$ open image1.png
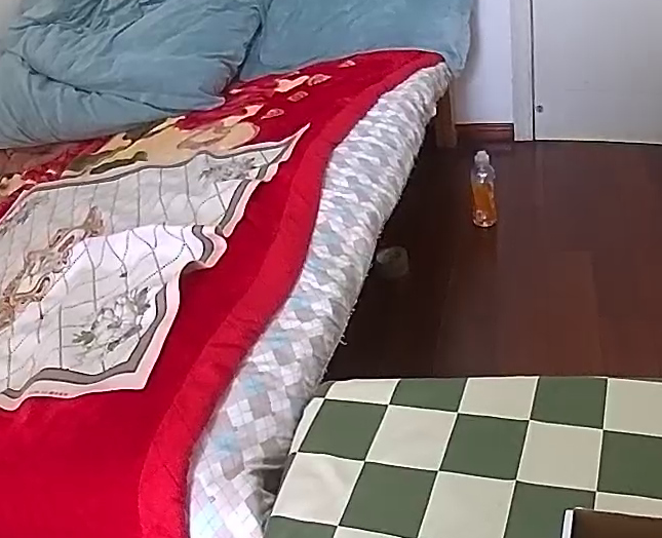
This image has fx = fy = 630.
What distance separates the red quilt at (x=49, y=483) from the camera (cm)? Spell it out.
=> sixty-one centimetres
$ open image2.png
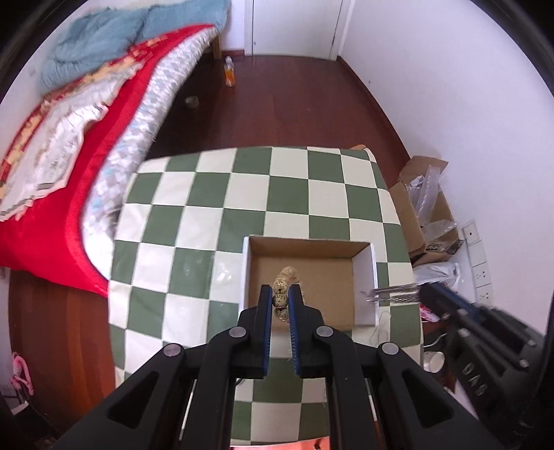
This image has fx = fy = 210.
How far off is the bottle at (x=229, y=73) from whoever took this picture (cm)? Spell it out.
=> one hundred sixteen centimetres
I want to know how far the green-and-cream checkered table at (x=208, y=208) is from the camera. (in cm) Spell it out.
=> thirty-seven centimetres
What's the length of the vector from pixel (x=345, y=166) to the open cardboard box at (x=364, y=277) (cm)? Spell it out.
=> twenty-five centimetres
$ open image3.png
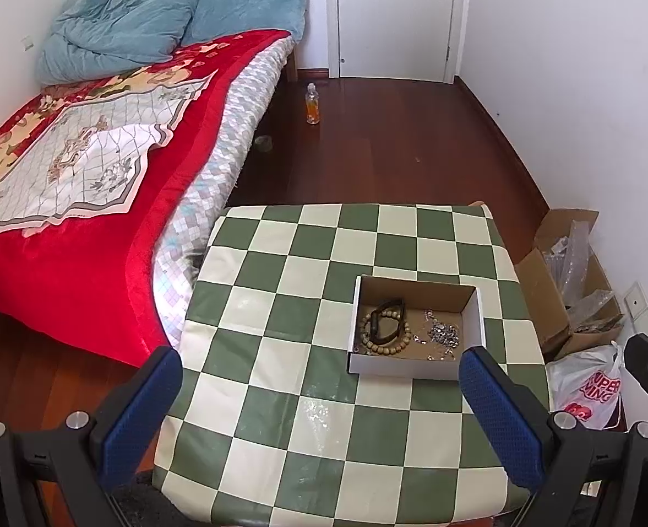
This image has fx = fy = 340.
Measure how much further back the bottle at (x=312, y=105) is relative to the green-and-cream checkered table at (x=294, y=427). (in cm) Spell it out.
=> one hundred twenty-six centimetres
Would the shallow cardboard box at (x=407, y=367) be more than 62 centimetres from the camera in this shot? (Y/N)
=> N
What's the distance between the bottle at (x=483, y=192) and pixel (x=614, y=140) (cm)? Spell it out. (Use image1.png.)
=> eighty-eight centimetres
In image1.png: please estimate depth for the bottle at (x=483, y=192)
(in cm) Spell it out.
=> one hundred eighty-two centimetres
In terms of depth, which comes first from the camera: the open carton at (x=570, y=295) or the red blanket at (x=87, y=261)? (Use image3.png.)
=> the red blanket
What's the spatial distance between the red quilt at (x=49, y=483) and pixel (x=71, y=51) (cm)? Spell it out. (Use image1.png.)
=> one hundred seventy-four centimetres
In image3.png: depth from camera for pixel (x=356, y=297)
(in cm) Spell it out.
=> forty-five centimetres
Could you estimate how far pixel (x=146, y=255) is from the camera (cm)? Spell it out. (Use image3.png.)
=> fifty-four centimetres
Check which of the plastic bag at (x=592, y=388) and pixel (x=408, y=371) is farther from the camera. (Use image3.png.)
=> the plastic bag at (x=592, y=388)
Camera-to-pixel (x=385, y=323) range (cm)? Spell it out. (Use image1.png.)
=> one hundred fifty-three centimetres
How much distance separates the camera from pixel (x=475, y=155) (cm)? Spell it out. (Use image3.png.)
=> one hundred fifty-six centimetres
